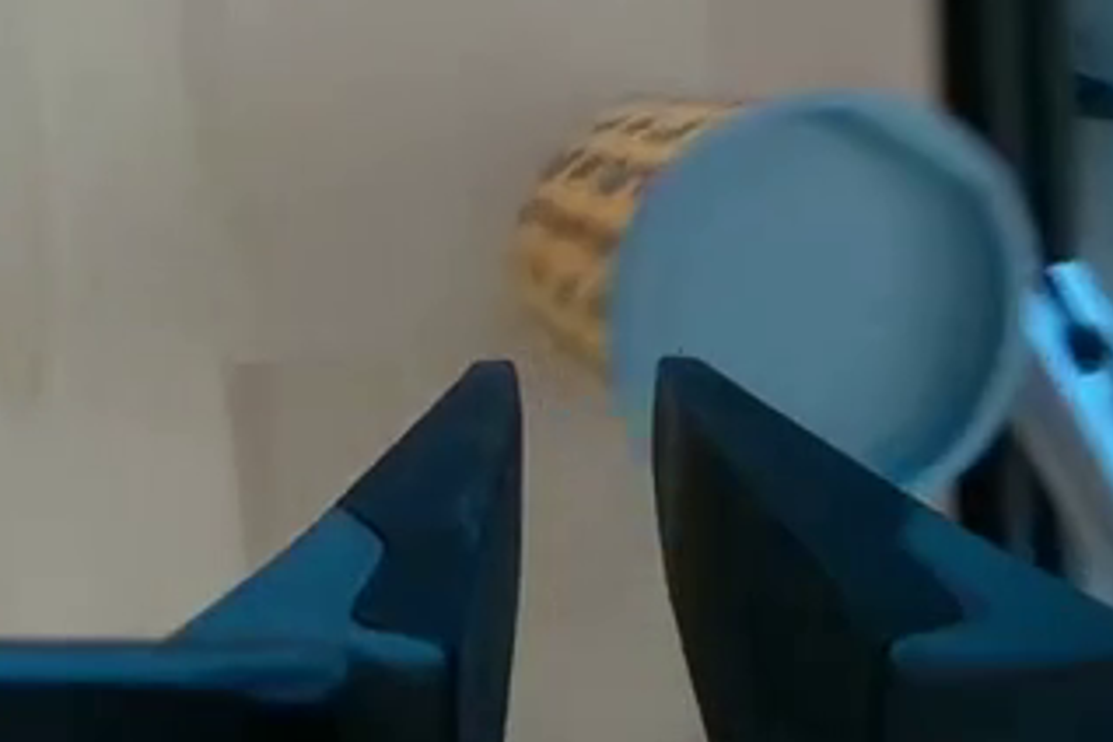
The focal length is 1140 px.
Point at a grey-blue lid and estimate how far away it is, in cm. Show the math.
Pixel: (827, 264)
Opposite edges: (625, 238), (1020, 313)
Apparent size = √((1020 - 625)² + (313 - 238)²) = 402 px
Actual size ≈ 6.0 cm
Depth = focal length · actual size / apparent size = 1140 · 6.0 / 402 = 17.0 cm
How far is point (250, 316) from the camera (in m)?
0.205
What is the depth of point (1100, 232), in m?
1.118
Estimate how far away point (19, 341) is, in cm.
19.8
